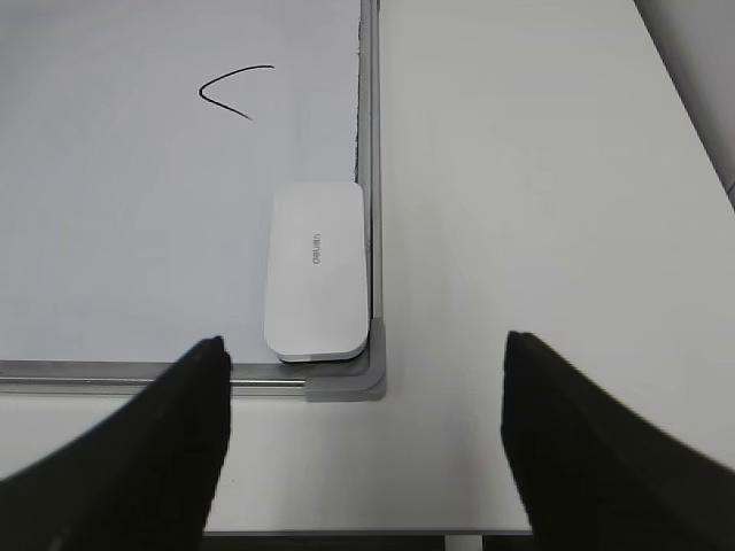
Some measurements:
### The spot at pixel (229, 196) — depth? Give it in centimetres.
42.3

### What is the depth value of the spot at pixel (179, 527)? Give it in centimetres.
9.0

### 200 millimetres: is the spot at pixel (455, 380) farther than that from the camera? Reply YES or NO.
YES

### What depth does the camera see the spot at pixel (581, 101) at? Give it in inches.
19.9

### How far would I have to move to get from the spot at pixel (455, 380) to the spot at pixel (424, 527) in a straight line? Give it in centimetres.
8.5

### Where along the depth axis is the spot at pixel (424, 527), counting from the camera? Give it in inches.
11.8

